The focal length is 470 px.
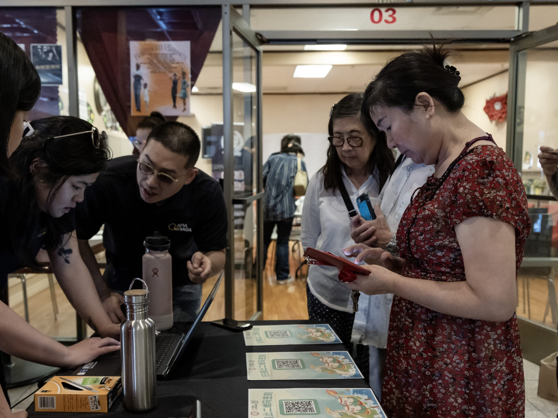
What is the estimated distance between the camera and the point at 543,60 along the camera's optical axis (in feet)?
10.4

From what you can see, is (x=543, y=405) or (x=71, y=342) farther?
(x=71, y=342)

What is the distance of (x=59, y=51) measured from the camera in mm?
2934

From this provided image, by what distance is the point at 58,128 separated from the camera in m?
1.25

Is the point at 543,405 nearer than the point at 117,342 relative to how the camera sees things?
No

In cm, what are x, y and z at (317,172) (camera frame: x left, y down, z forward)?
(-16, -16, 201)

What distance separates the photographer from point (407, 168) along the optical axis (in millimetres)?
1644

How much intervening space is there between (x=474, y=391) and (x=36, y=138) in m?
1.26

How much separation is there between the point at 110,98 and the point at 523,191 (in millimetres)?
2564

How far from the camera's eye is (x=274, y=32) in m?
2.97

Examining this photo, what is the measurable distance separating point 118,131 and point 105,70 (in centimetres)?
39

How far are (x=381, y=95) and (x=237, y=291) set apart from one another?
77.1 inches

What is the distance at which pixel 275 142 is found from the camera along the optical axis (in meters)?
8.82

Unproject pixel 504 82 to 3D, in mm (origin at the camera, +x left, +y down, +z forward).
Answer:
(-3445, -1943, 7417)

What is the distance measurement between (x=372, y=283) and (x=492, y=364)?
31 cm

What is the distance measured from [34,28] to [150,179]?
1872 mm

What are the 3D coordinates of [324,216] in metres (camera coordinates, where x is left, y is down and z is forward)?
(-0.18, 0.03, 1.94)

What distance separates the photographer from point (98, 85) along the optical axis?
2.95 metres

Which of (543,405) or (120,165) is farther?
(543,405)

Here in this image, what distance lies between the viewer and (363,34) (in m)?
3.01

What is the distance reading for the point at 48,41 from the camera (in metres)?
2.93

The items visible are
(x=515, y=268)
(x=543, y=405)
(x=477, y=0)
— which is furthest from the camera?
(x=477, y=0)

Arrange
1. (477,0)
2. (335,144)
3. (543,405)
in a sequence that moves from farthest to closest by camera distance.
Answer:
1. (477,0)
2. (543,405)
3. (335,144)
